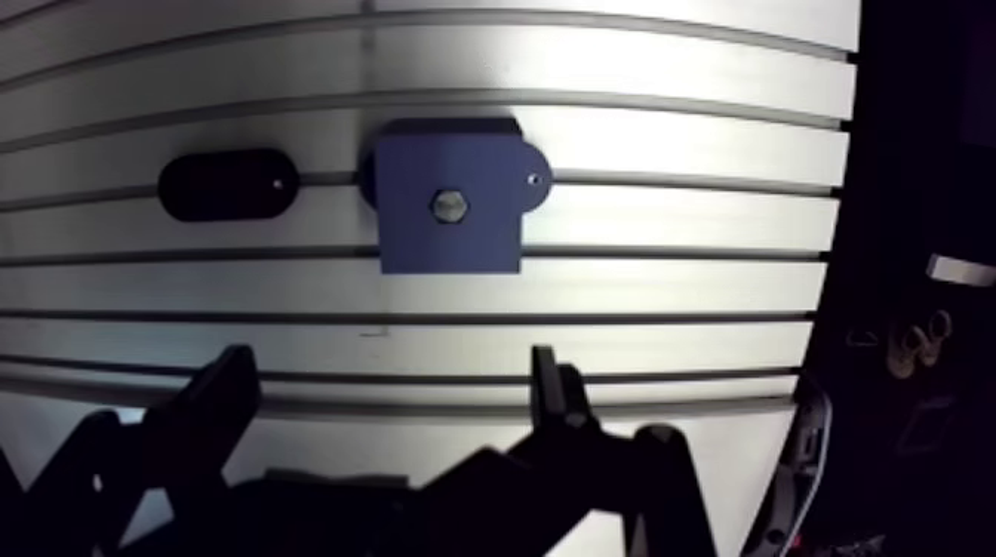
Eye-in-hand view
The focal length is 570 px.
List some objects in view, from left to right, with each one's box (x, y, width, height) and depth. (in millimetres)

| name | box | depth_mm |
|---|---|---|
| black oval plate | [159, 150, 140, 72] | 332 |
| metal hex bolt | [430, 190, 40, 34] | 285 |
| beige shoe | [886, 326, 43, 53] | 1434 |
| beige shoe | [919, 310, 34, 57] | 1367 |

